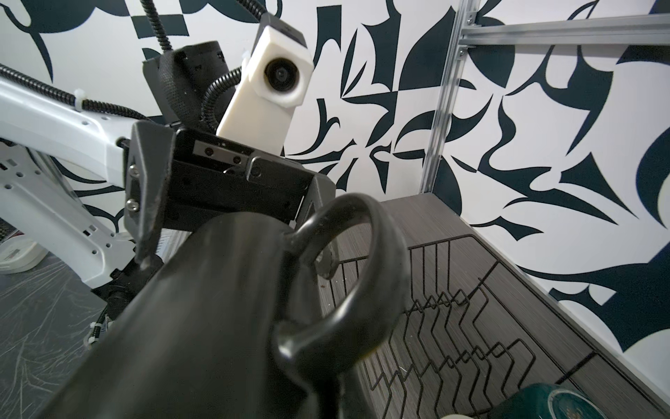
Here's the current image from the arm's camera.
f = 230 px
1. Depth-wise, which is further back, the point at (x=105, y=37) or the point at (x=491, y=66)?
The point at (x=491, y=66).
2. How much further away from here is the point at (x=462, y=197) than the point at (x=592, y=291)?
26.4 centimeters.
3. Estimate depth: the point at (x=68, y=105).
21.7 centimeters.
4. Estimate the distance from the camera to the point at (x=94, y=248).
32.1 centimeters.
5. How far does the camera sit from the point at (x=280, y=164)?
17.7 centimeters.
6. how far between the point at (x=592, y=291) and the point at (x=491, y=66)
47.5 centimeters.
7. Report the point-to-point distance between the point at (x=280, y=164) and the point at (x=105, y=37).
55.8 centimeters.
